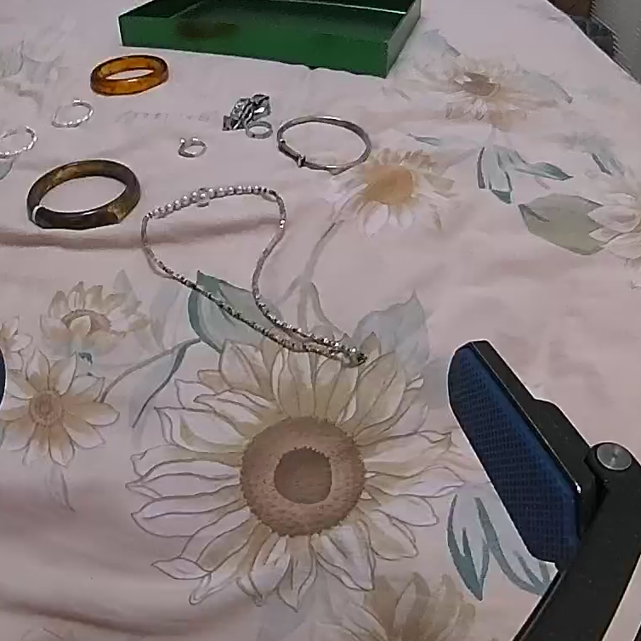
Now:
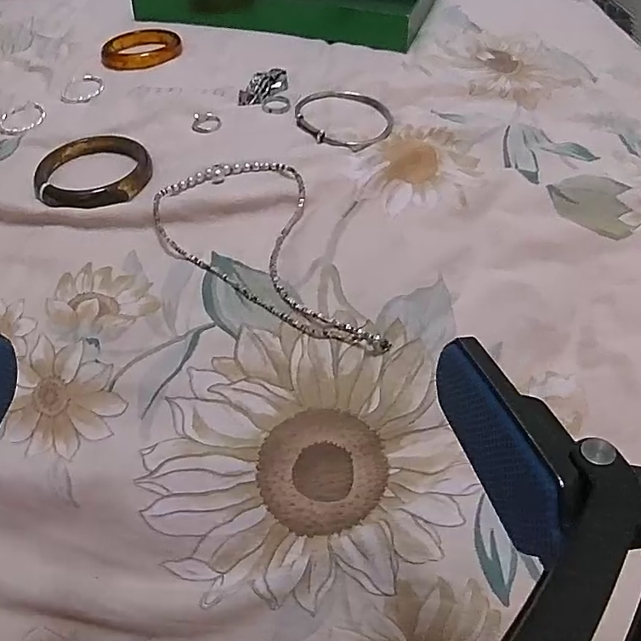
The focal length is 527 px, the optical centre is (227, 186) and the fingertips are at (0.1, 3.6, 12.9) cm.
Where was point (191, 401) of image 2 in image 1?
[179, 411]
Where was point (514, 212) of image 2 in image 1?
[487, 231]
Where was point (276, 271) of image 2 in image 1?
[258, 289]
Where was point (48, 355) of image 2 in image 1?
[42, 369]
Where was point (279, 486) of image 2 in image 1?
[261, 489]
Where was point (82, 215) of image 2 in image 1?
[74, 236]
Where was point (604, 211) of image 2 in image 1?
[574, 228]
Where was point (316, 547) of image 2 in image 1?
[298, 547]
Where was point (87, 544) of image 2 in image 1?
[83, 547]
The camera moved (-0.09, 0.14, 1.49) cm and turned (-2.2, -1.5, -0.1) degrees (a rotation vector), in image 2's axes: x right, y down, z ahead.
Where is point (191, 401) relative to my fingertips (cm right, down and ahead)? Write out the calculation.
Match in image 1: (179, 411)
Lens distortion: too large to triangulate
Depth ≈ 20.1 cm
Right of the camera ≈ -1.4 cm
Down from the camera ≈ 8.7 cm
Offset = (right, down, depth) - fingertips = (-1.4, 8.7, 20.1) - (0.1, 3.6, 12.9) = (-1.5, 5.1, 7.2) cm
Between the fingers? no
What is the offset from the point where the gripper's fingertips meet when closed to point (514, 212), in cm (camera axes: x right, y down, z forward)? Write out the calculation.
Match in image 1: (487, 231)
Lens distortion: too large to triangulate
Depth ≈ 25.7 cm
Right of the camera ≈ 15.7 cm
Down from the camera ≈ 1.4 cm
Offset = (right, down, depth) - fingertips = (15.7, 1.4, 25.7) - (0.1, 3.6, 12.9) = (15.6, -2.2, 12.8) cm
Between the fingers? no
